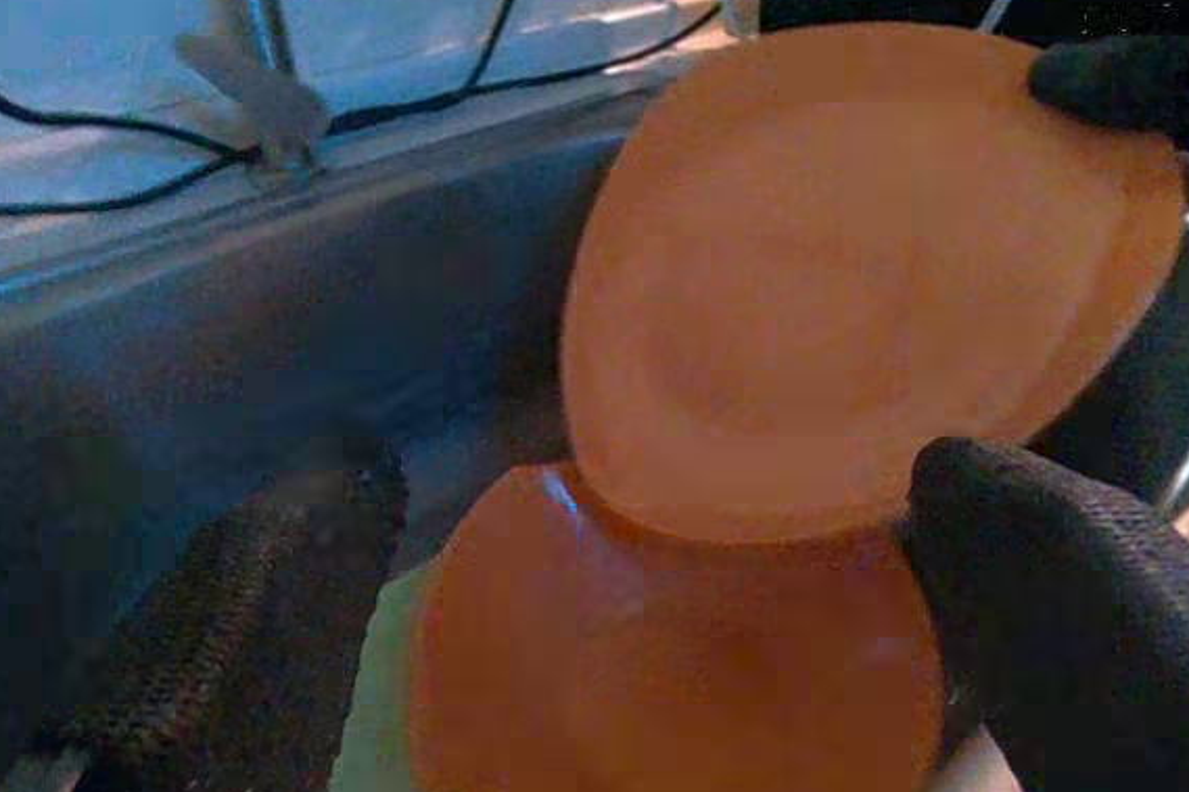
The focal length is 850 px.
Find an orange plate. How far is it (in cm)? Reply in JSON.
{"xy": [857, 255], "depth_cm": 32.5}
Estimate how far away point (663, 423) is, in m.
0.34
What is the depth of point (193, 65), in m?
0.38
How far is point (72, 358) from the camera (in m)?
0.35
